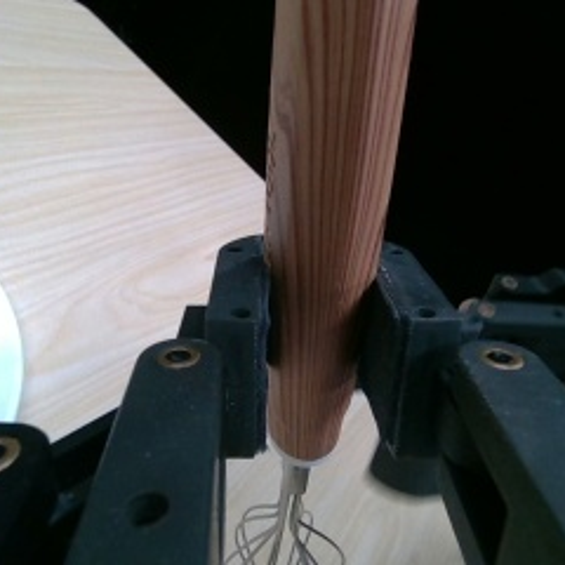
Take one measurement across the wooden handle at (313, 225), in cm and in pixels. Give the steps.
Physical size ≈ 2.1 cm
Edge pixels: (266, 222), (383, 231)
Size in the image = √((383 − 266)² + (231 − 222)²) = 117 px
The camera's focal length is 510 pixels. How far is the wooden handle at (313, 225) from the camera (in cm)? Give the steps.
Depth = focal length × physical size ÷ size in the image = 510 × 2.1 ÷ 117 = 9.2 cm
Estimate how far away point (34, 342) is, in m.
0.26
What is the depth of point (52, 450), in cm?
6.6
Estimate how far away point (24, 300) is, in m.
0.27
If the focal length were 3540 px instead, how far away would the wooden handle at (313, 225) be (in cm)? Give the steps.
Depth = focal length × physical size ÷ size in the image = 3540 × 2.1 ÷ 117 = 63.5 cm
